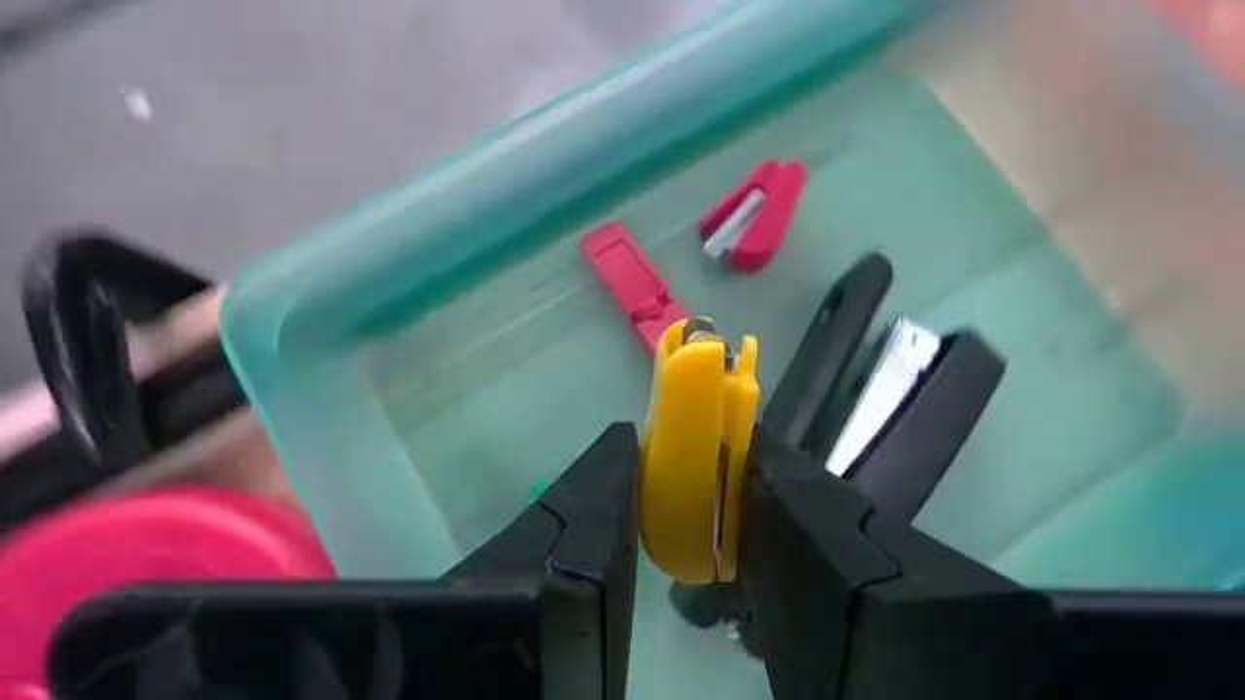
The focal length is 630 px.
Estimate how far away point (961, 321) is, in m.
0.22
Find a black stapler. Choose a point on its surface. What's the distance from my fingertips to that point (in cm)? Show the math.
Where the fingertips would meet: pixel (685, 466), depth ≈ 11.0 cm
Black stapler: pixel (886, 380), depth ≈ 18.8 cm
Ahead = object depth - fingertip depth = 18.8 - 11.0 = 7.8 cm
Right of the fingertips ≈ 6.7 cm
Down from the fingertips ≈ -1.2 cm
Distance = sqrt(ahead^2 + right^2 + down^2) = sqrt(7.8^2 + 6.7^2 + (-1.2)^2) = 10.4 cm
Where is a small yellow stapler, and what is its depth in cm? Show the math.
Location: (699, 452)
Edge pixels: (678, 581), (712, 331)
Apparent size = sqrt((712 - 678)^2 + (581 - 331)^2) = 252 px
Real size ≈ 3.9 cm
Depth = focal length * real size / apparent size = 630 * 3.9 / 252 = 9.8 cm
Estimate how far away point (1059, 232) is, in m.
0.23
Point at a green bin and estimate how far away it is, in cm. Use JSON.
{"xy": [321, 370], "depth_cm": 19.1}
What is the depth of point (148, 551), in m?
0.19
